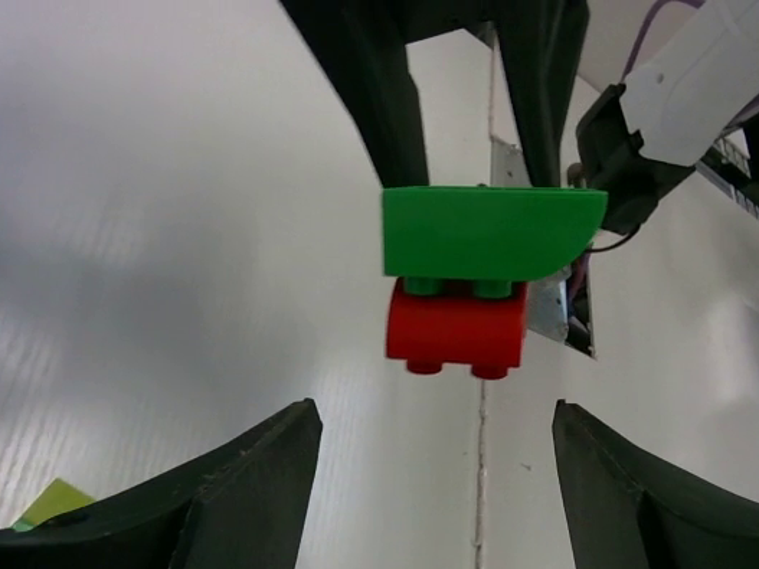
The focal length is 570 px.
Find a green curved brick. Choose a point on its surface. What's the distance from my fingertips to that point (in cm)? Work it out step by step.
Where the fingertips would meet: pixel (433, 416), depth ≈ 14.9 cm
Green curved brick: pixel (474, 234), depth ≈ 12.2 cm
Ahead = object depth - fingertip depth = 12.2 - 14.9 = -2.7 cm
Right of the fingertips ≈ 1.0 cm
Down from the fingertips ≈ -4.3 cm
Distance = √(ahead² + right² + down²) = √((-2.7)² + 1.0² + (-4.3)²) = 5.2 cm
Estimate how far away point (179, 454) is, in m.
0.294
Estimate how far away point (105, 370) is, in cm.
28.6
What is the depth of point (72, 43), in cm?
33.5
